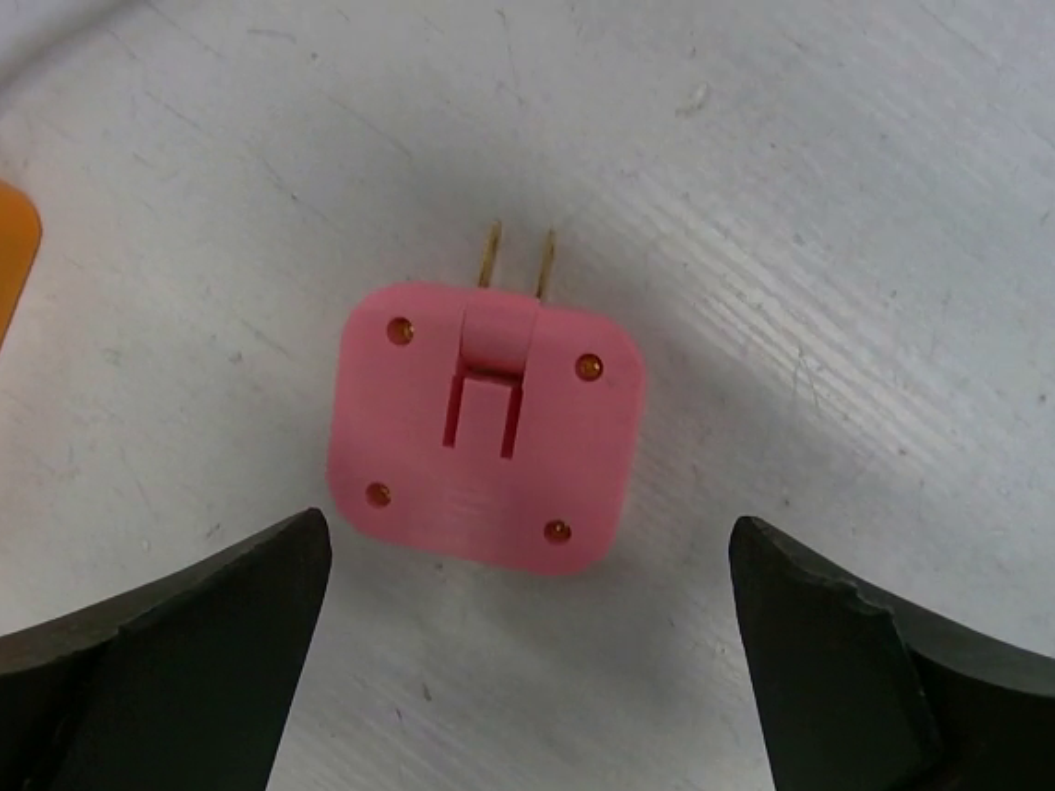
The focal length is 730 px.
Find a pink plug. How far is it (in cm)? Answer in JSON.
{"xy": [489, 404], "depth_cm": 15.1}
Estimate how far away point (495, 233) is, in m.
0.158
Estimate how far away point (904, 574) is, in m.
0.166
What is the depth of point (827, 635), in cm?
9.8
